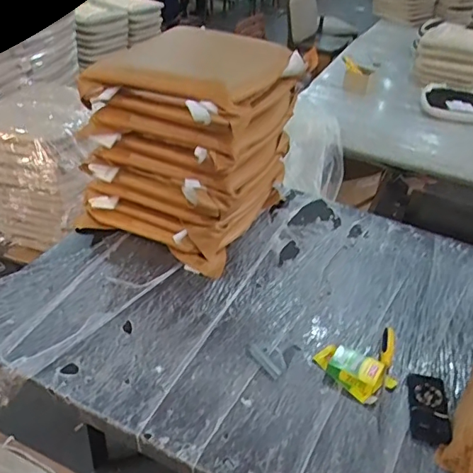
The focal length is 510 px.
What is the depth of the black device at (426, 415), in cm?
110.7
